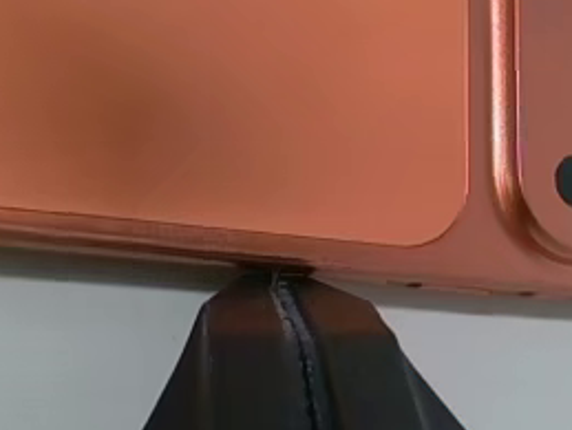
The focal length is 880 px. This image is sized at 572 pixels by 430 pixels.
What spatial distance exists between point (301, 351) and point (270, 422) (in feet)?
0.034

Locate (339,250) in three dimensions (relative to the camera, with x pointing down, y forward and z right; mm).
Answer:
(4, 94, 5)

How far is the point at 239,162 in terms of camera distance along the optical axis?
0.090 meters

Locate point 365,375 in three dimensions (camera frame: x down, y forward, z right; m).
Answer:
(0.013, 0.070, 0.006)

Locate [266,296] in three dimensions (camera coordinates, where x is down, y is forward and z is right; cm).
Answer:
(0.8, 8.5, -0.2)

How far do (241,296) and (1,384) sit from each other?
0.093 ft

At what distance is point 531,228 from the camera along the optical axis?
0.340ft

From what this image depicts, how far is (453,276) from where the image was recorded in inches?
3.94

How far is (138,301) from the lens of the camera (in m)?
0.093

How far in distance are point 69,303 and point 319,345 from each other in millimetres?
31

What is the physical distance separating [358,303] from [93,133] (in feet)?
0.100

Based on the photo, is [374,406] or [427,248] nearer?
[374,406]

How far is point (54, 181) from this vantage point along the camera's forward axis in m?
0.082

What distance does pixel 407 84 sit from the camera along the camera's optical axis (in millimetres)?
101

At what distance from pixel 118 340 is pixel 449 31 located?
0.052 m

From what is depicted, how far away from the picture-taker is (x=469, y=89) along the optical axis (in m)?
0.104

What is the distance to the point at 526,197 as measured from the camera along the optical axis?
4.06 inches

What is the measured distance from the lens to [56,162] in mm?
83
